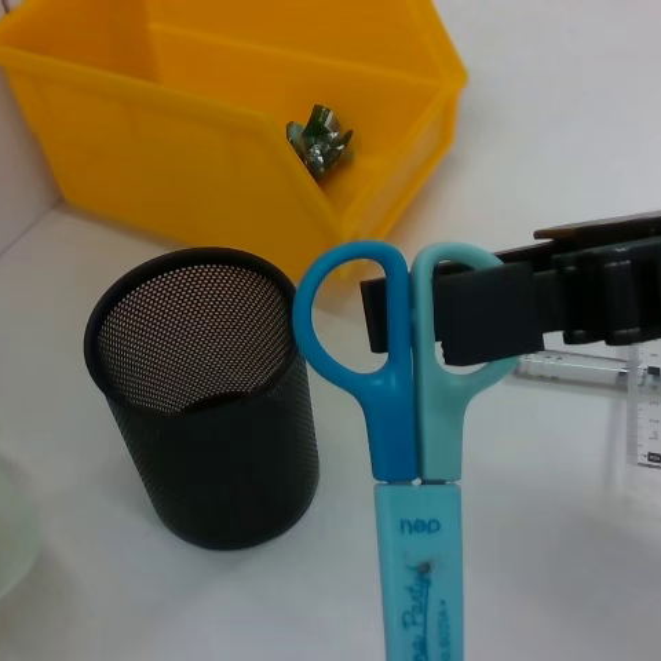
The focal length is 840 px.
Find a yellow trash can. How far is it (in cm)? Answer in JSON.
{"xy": [157, 103], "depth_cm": 39.2}
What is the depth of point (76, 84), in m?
0.416
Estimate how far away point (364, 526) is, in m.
0.355
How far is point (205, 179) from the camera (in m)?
0.418
